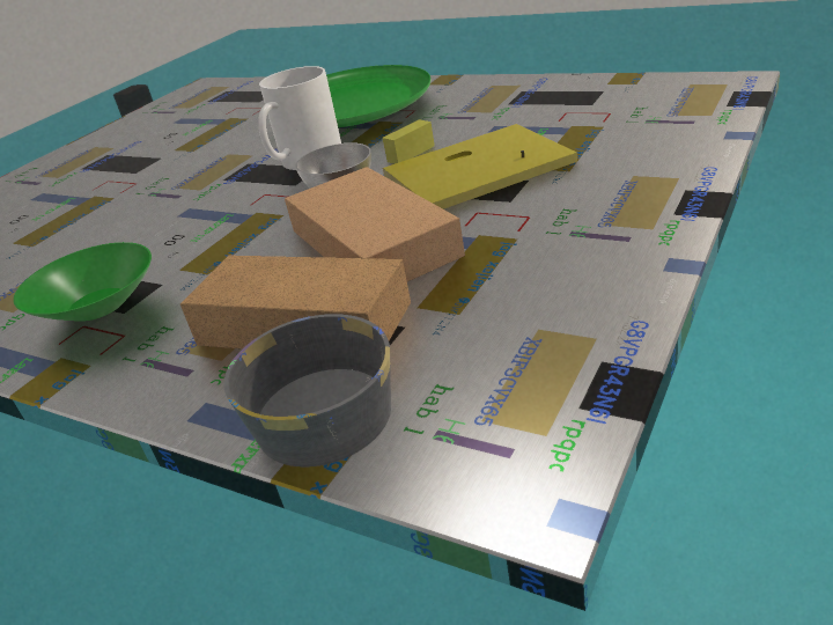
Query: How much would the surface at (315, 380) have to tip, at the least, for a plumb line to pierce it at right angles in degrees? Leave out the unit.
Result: 1
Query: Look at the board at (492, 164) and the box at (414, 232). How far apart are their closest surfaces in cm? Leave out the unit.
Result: 2.7
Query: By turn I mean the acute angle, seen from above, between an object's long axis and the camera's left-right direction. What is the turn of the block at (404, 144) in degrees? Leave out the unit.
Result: 44
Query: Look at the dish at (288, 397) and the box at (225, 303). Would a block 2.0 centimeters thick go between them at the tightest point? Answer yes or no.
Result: no
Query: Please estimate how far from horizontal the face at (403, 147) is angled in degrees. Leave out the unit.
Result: 90
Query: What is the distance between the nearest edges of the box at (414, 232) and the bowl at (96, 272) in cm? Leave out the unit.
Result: 16.0
